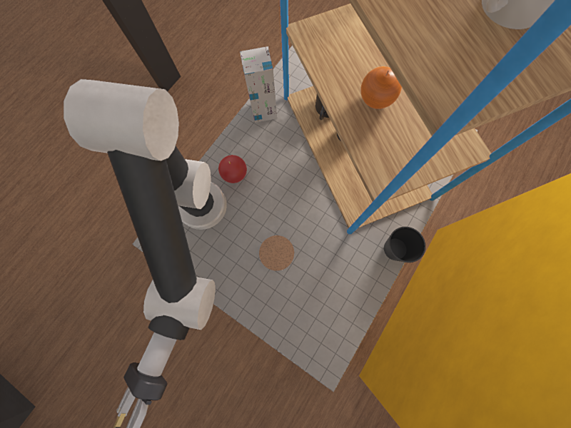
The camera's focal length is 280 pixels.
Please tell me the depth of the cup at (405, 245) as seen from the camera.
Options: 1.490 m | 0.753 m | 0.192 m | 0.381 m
0.753 m
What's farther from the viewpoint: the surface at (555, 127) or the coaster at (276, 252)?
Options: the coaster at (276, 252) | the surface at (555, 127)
the surface at (555, 127)
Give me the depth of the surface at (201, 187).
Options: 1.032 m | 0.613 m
0.613 m
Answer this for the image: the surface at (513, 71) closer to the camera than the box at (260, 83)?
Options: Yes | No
Yes
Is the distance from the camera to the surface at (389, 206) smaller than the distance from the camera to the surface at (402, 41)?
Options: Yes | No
No
